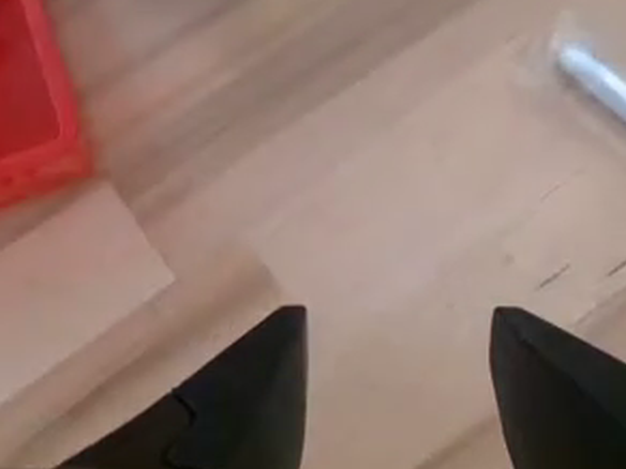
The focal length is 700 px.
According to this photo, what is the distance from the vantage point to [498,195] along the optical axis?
0.748ft

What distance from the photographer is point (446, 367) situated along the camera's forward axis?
21.9cm

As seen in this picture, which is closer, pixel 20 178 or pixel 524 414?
pixel 524 414

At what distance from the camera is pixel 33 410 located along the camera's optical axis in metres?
0.222

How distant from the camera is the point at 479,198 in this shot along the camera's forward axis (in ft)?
0.748

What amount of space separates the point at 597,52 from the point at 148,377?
186mm

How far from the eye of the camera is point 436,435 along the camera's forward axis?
8.46 inches

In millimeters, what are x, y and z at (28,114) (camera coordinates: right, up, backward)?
(-96, 41, -238)

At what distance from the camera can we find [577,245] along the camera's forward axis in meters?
0.224

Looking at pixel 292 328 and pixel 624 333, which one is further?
pixel 624 333

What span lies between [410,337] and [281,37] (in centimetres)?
11.1

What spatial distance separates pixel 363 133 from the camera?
0.766 feet

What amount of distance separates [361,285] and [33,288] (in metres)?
0.106

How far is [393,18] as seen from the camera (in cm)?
24.1

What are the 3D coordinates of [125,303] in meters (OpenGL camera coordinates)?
(-0.060, -0.022, -0.227)

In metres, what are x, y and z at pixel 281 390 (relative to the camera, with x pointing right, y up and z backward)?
(-0.004, -0.019, -0.084)

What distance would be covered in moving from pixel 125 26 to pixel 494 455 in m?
0.189

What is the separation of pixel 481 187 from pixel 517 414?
0.145 m

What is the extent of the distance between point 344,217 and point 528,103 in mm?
74

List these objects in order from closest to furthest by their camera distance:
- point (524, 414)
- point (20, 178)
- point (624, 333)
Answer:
point (524, 414) < point (20, 178) < point (624, 333)

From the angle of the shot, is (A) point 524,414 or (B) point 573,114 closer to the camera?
(A) point 524,414

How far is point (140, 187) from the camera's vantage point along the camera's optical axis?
23.3 cm

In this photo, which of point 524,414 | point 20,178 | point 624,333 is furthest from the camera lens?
point 624,333
